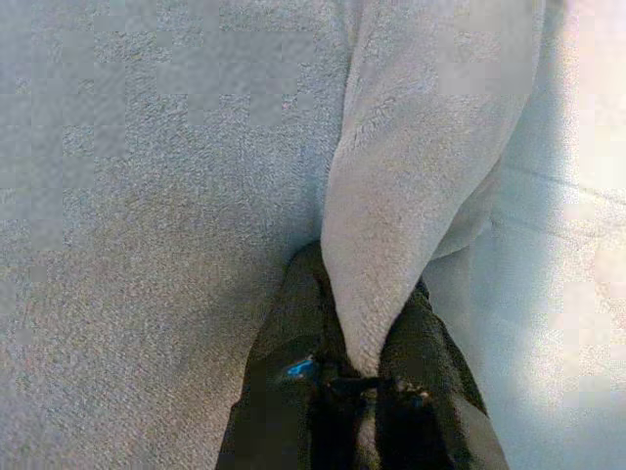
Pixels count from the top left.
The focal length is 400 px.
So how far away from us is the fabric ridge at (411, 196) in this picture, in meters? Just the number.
0.070
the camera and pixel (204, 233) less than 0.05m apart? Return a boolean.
false
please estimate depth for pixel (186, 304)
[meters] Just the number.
0.081
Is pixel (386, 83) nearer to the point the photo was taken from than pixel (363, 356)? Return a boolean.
false
